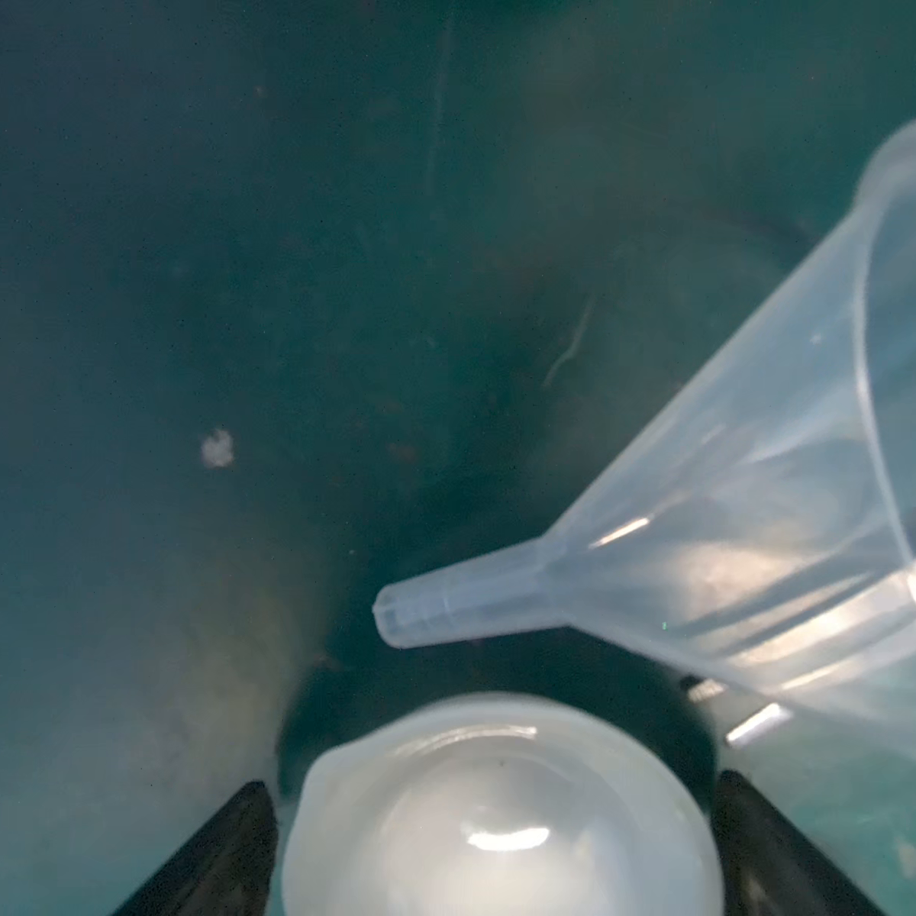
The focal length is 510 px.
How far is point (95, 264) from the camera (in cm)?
7.7
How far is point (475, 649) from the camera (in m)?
0.091
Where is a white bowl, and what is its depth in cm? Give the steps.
Location: (501, 825)
Endpoints: (300, 804), (697, 804)
Size in pixels = 697 - 300 = 397 px
Real size ≈ 6.6 cm
Depth = focal length · real size / size in pixels = 510 · 6.6 / 397 = 8.5 cm
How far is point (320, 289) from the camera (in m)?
0.077
